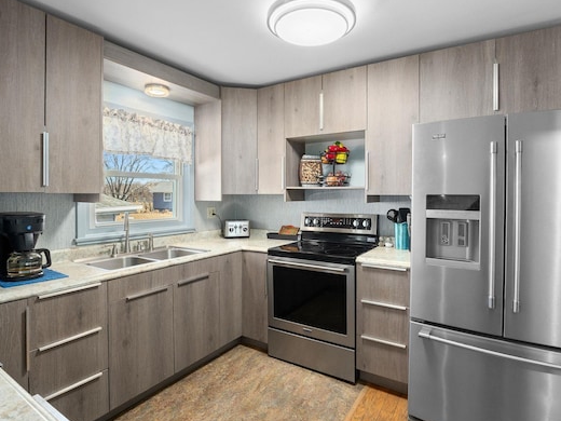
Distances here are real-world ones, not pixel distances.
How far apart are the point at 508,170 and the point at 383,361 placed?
1417mm

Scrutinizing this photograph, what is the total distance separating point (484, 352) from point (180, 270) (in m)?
1.86

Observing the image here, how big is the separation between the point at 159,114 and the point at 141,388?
6.92 ft

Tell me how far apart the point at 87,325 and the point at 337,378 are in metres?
1.70

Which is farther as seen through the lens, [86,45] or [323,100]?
[323,100]

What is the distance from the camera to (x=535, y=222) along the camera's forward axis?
1.59 metres

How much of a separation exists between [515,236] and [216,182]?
2.31 m

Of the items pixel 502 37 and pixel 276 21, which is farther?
pixel 502 37

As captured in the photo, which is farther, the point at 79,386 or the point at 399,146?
the point at 399,146

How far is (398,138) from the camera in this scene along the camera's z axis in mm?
2455

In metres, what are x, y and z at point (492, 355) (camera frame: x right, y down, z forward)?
(1.06, 0.73, 1.68)

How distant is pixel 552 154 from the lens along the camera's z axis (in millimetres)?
1551

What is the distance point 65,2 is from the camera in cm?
178

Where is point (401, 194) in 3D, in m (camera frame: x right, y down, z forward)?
(0.90, -0.12, 2.46)

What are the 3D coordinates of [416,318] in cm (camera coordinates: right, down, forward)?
(78, 62, 191)

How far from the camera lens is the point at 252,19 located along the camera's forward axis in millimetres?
1963

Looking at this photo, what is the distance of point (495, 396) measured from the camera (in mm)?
1683

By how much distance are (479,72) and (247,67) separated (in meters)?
1.68

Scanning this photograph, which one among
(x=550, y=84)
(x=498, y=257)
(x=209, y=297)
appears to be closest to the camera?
(x=498, y=257)

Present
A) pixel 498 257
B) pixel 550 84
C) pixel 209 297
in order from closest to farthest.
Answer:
1. pixel 498 257
2. pixel 550 84
3. pixel 209 297

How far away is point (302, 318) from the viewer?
2558mm

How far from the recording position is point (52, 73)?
72.3 inches

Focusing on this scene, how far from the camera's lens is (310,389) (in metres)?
2.30
